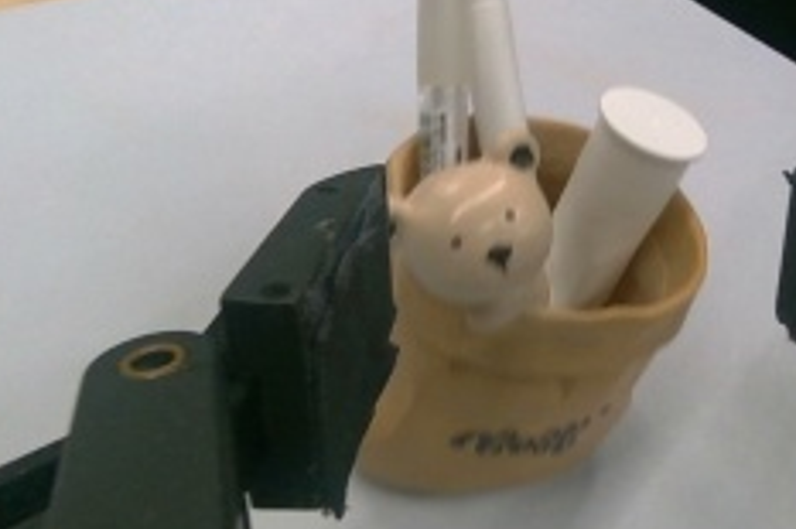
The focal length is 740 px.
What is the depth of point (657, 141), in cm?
16.6
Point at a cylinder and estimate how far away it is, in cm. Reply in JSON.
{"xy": [620, 192], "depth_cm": 16.8}
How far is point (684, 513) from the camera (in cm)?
21.3
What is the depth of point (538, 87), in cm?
35.2
